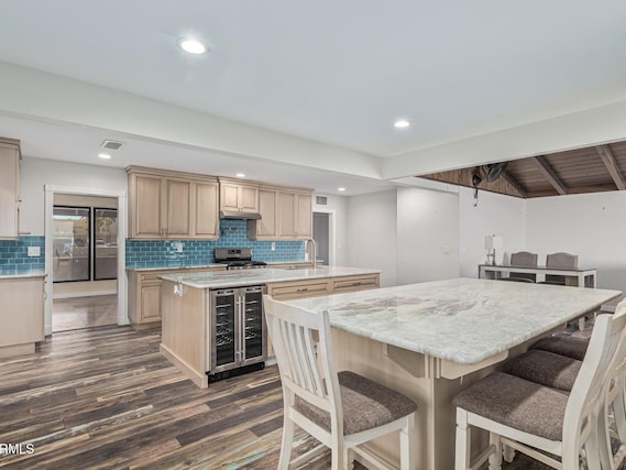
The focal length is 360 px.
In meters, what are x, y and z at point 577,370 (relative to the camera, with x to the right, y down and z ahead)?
(1.34, 0.68, 1.82)

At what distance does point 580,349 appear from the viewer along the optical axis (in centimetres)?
209

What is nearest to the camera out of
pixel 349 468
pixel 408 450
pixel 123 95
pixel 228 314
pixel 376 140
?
pixel 408 450

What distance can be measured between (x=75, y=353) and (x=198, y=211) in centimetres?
253

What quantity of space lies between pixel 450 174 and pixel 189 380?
462 cm

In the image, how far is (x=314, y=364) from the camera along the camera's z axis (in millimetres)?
1353

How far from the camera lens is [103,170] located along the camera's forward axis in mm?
5009

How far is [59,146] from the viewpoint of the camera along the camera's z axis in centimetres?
398

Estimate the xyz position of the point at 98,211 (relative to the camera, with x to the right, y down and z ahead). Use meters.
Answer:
(-4.75, -0.51, 7.80)

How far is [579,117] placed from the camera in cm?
298

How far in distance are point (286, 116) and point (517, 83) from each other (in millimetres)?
1729

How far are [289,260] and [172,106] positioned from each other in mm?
4771

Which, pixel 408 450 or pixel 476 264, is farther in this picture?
pixel 476 264

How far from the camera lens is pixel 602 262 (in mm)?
6726

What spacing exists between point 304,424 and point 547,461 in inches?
45.3

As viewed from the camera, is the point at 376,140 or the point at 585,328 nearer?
the point at 376,140

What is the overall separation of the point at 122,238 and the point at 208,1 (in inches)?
171

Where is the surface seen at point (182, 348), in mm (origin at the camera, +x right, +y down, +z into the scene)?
(-1255, 1085, 3389)

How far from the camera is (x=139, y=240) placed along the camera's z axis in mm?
5245

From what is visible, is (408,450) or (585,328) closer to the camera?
(408,450)

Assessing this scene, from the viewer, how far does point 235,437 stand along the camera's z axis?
223 cm

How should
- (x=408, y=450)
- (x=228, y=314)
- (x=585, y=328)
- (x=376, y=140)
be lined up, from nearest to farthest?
1. (x=408, y=450)
2. (x=228, y=314)
3. (x=376, y=140)
4. (x=585, y=328)

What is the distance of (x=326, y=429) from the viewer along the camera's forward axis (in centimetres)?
141
